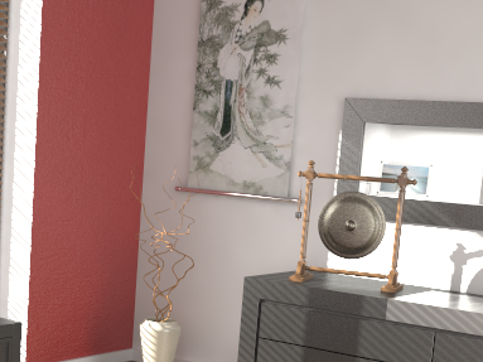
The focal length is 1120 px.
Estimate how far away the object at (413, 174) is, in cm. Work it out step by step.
Edges: (381, 175), (429, 175)
Real size: about 20.7 cm
Apparent size = 429 - 381 = 48 px
Distance = focal length * real size / apparent size = 1120 * 20.7 / 48 = 483.0 cm
